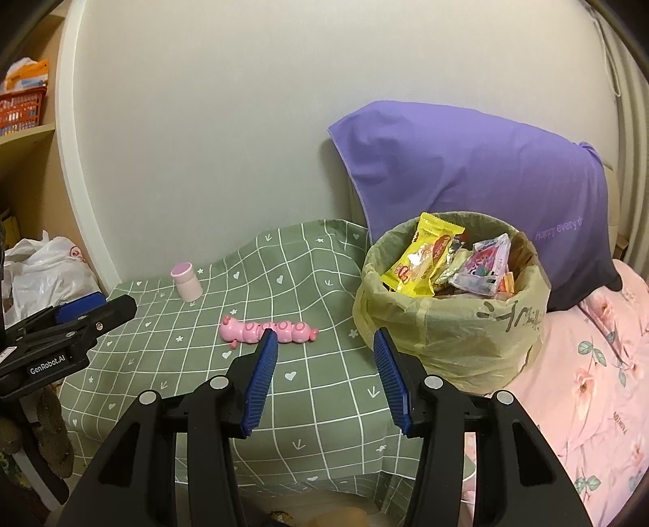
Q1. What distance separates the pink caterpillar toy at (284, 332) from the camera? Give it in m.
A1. about 0.337 m

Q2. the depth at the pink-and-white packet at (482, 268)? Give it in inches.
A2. about 9.3 in

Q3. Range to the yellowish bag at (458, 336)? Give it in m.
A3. about 0.197 m

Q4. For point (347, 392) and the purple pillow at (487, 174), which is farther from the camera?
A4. the purple pillow at (487, 174)

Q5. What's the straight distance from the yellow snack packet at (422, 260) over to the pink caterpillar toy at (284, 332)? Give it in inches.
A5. about 8.1 in

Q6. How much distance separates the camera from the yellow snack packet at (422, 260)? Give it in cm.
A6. about 29.6 cm

